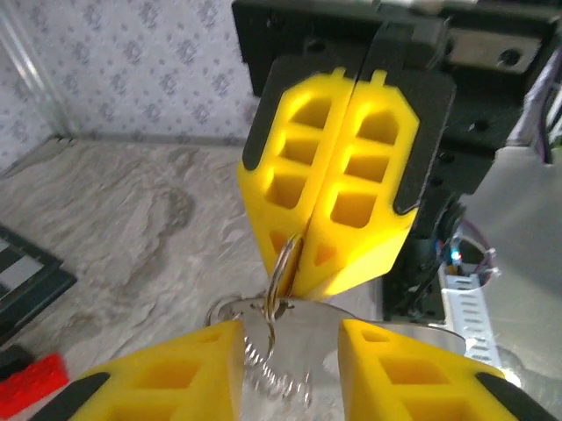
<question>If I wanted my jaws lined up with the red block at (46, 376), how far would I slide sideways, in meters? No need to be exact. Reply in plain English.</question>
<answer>Taken left-right from the claw, the red block at (46, 376) is located 0.25 meters to the left.</answer>
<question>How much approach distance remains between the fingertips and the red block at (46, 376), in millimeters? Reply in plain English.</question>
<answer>Ignoring sideways offset, the red block at (46, 376) is ahead of the fingertips along the approach axis by 175 millimeters.</answer>
